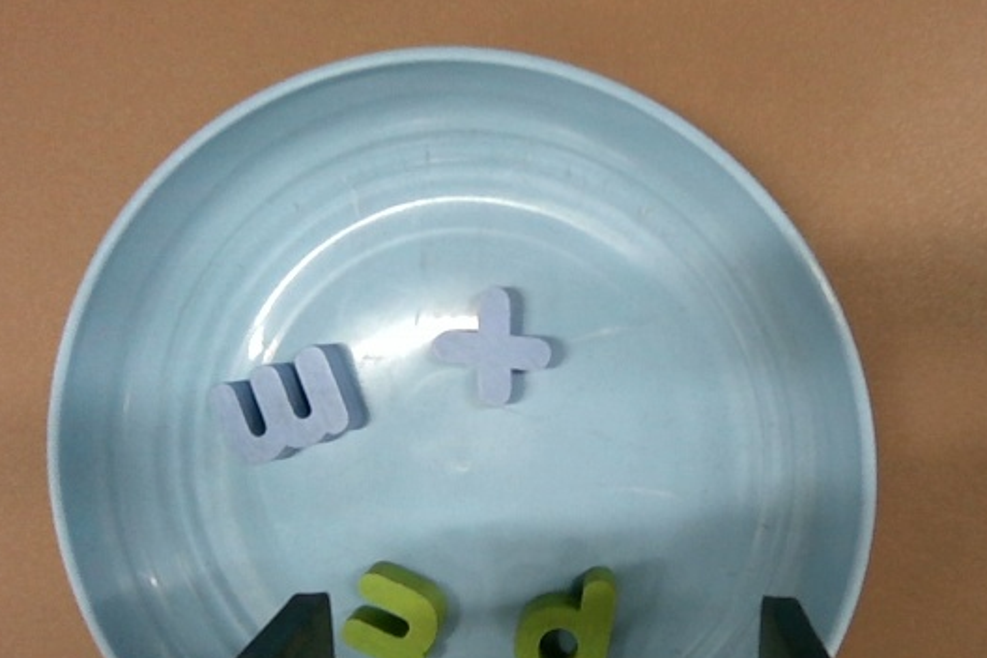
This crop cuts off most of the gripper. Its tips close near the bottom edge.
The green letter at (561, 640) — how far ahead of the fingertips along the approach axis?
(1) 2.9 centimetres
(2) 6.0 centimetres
1
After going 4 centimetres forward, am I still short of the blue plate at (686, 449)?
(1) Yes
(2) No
2
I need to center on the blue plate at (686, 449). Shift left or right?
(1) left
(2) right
2
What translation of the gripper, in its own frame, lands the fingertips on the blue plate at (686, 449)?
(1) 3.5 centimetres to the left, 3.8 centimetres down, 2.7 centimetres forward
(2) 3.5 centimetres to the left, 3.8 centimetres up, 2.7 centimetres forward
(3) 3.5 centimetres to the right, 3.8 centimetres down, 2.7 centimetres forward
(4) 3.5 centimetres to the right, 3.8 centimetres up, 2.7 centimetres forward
4
